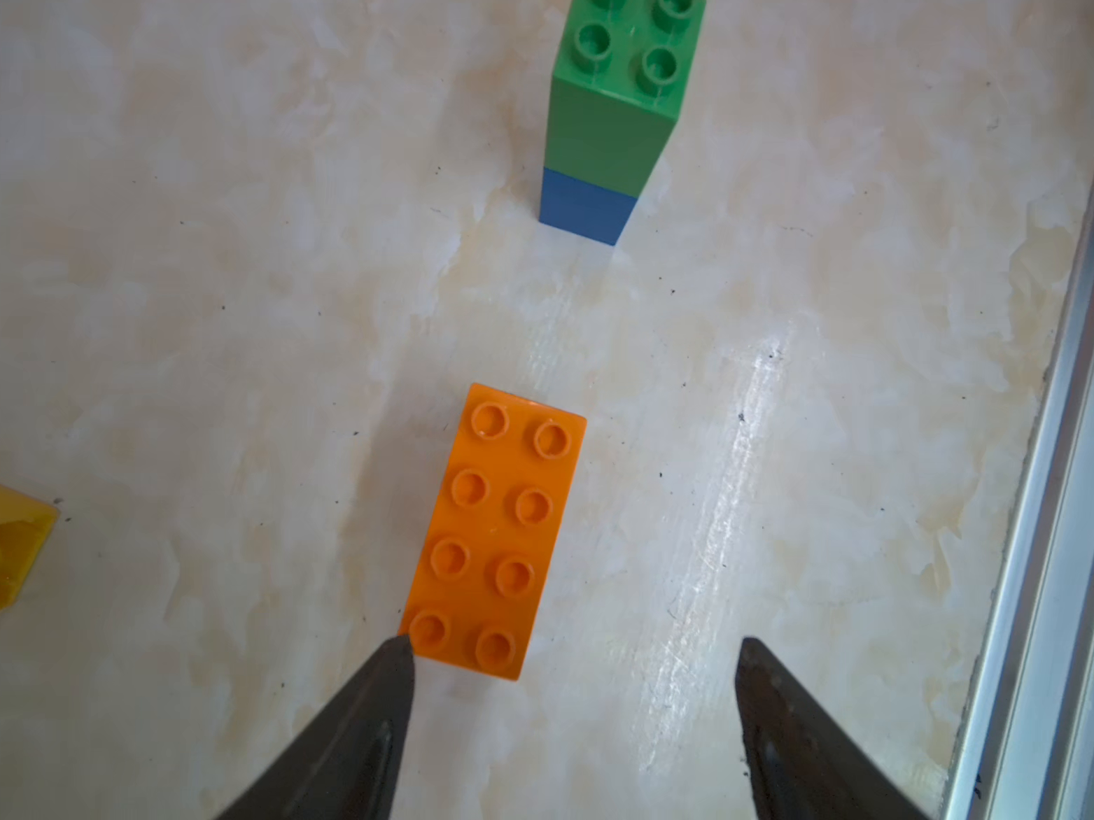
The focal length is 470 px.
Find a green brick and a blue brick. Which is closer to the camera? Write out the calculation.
Green brick: pixel (632, 28), depth ≈ 11.2 cm
Blue brick: pixel (585, 209), depth ≈ 16.5 cm
Depths: 11.2 < 16.5
Answer: green brick
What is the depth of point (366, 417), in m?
0.173
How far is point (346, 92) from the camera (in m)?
0.181
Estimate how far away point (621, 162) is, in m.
0.134
